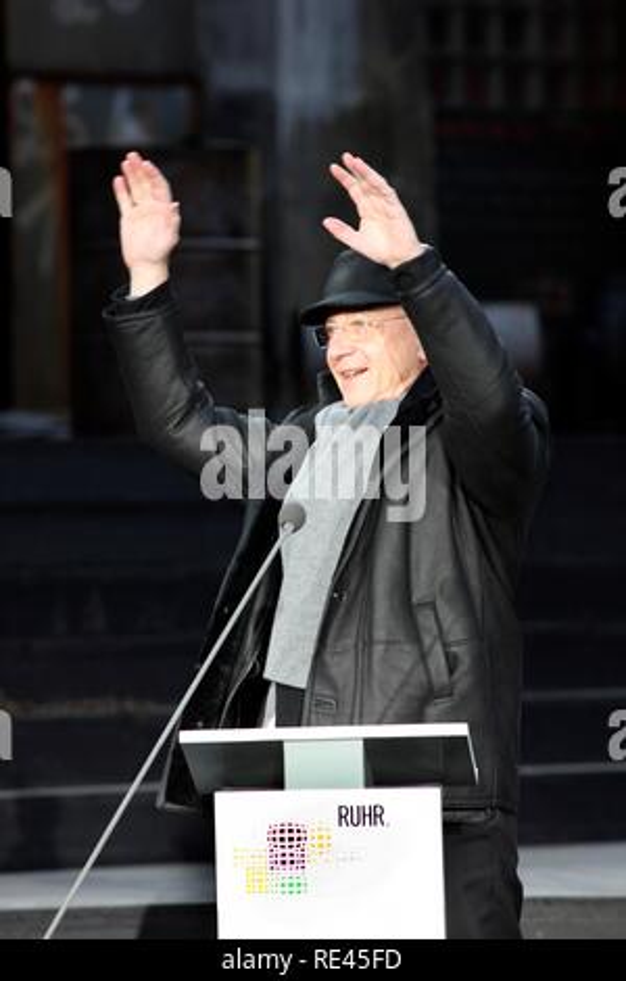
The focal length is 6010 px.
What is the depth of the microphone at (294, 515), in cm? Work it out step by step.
Edge pixels: (292, 501), (292, 533)
True size parallel to the image plane ≈ 5.6 cm
Apparent size = 533 − 501 = 32 px
Depth = focal length × true size ÷ apparent size = 6010 × 5.6 ÷ 32 = 1051.8 cm
